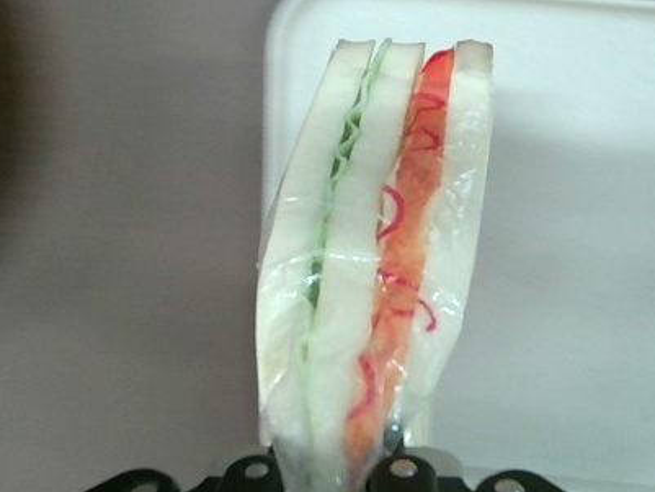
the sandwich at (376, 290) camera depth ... 14.4 cm
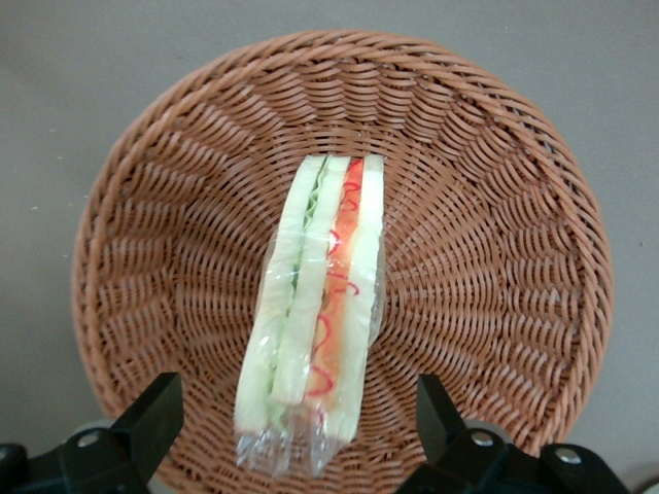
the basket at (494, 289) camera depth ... 25.3 cm
